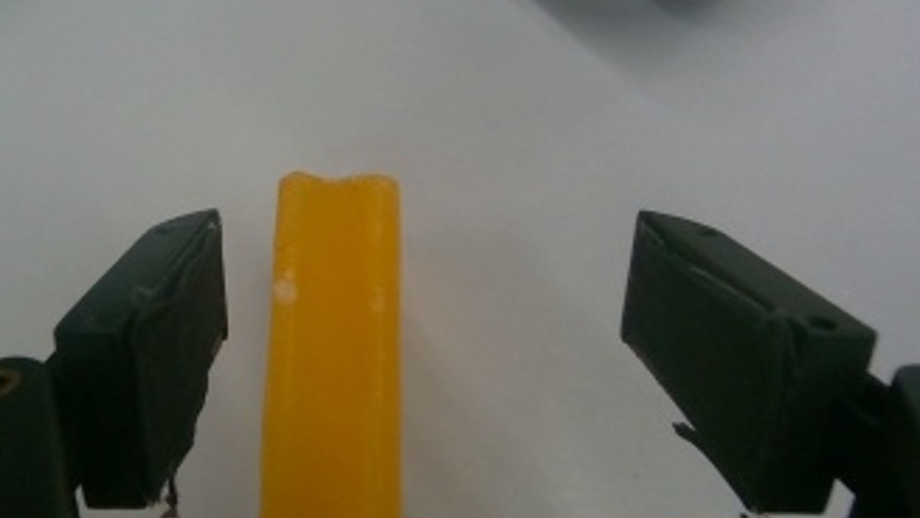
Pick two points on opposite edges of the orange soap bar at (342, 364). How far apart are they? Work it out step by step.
Actual span ≈ 2.7 cm
Edges: (268, 364), (398, 364)
Span in the image = 398 − 268 = 130 px
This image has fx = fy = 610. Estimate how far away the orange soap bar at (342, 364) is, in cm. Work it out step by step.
Depth = focal length × actual span ÷ span in the image = 610 × 2.7 ÷ 130 = 12.7 cm
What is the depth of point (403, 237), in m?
0.205
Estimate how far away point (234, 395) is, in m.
0.192
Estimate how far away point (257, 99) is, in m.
0.225
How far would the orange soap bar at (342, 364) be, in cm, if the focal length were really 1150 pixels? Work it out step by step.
Depth = focal length × actual span ÷ span in the image = 1150 × 2.7 ÷ 130 = 23.9 cm
